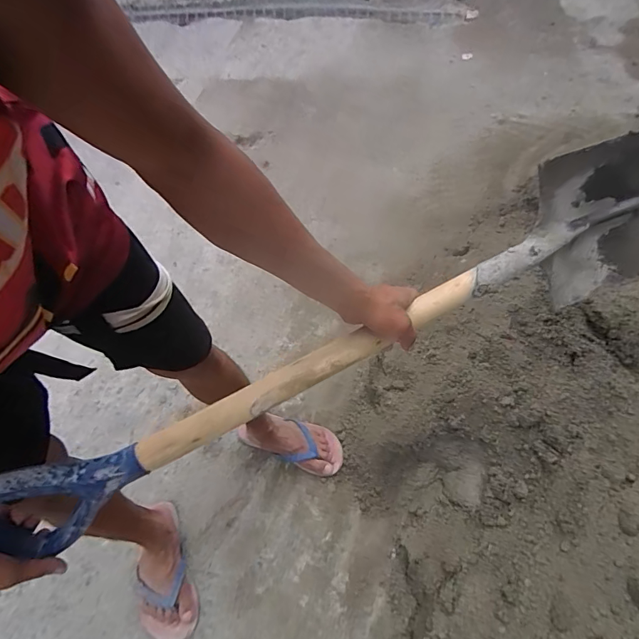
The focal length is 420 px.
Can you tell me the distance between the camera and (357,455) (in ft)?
3.251

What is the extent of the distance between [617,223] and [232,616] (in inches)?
39.97

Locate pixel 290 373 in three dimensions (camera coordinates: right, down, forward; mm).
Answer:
(-31, 63, 502)

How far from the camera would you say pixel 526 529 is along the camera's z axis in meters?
0.772

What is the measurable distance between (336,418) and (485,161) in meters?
1.212

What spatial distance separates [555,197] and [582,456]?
0.569 metres

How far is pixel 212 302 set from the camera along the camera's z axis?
1357mm

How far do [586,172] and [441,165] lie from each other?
1.207 m

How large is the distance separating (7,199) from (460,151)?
1759 millimetres

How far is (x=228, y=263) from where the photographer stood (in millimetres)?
1484

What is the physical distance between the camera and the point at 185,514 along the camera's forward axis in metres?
1.011

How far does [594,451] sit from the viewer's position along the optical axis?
31.95 inches

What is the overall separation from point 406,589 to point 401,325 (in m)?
0.656

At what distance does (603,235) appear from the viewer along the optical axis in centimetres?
59.0

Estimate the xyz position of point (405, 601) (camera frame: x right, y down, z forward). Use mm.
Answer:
(176, 568, 830)

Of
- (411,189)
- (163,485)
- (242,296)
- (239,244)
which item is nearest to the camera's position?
(239,244)

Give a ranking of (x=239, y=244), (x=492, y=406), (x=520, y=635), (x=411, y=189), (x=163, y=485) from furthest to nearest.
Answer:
(x=411, y=189) > (x=163, y=485) > (x=492, y=406) > (x=520, y=635) > (x=239, y=244)

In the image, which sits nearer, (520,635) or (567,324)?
(520,635)

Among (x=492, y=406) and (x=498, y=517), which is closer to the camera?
(x=498, y=517)

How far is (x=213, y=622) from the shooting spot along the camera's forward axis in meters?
0.884

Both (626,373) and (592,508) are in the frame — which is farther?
(626,373)

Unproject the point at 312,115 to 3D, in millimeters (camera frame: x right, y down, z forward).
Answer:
(-22, -957, 1997)

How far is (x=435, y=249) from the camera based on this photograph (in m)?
1.326
